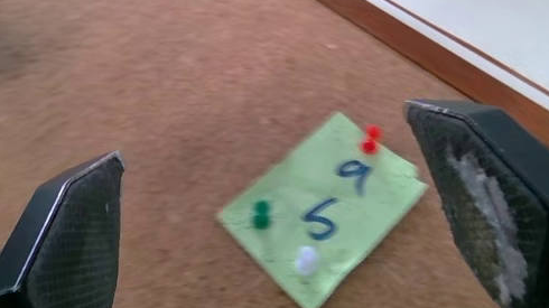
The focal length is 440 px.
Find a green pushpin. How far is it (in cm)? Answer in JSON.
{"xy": [261, 218], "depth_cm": 18.2}
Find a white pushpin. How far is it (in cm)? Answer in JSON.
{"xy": [308, 258], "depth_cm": 17.5}
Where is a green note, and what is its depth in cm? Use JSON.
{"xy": [336, 198], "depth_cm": 18.9}
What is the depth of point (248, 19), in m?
0.248
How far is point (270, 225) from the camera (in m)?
0.182
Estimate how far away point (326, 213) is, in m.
0.185
